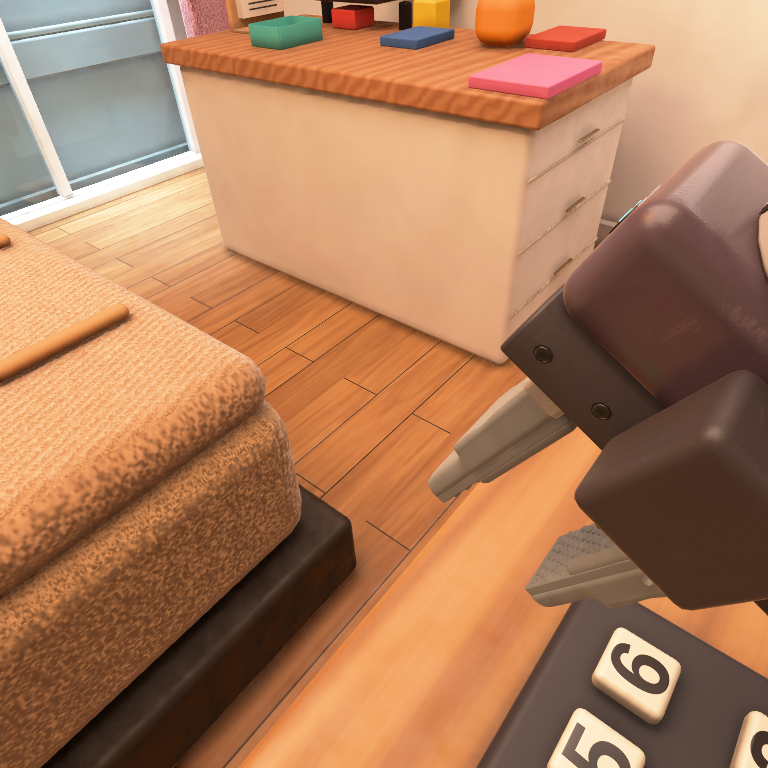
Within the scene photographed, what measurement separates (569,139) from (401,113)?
43.6 cm

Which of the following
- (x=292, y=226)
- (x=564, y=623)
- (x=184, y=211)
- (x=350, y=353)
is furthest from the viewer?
(x=184, y=211)

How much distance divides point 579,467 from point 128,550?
1.932 feet

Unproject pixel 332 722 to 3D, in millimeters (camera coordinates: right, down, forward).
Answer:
(-28, 186, 303)

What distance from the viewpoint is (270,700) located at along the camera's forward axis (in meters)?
1.007

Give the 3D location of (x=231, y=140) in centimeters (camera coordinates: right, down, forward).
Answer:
(-53.3, -85.1, 193.2)

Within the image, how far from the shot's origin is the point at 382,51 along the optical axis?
5.315 ft

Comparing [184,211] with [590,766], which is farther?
[184,211]

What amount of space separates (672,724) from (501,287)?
4.401ft

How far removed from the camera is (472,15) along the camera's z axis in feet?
7.038

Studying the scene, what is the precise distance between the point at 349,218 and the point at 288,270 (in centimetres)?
46.0

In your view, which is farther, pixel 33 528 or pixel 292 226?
pixel 292 226

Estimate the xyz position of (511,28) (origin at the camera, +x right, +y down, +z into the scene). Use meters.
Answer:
(0.353, -0.984, 1.529)

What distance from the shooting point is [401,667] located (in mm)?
324

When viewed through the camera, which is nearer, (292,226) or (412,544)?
(412,544)

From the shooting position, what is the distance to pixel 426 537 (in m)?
1.253

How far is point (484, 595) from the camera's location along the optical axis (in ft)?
1.166

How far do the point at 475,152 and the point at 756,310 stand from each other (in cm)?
139.1

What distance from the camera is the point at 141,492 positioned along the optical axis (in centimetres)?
74.2

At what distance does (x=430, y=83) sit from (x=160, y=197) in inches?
77.32

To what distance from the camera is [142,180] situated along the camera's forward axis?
2869mm

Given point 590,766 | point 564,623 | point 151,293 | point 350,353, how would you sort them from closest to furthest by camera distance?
point 590,766 < point 564,623 < point 350,353 < point 151,293

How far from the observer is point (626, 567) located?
0.521 ft
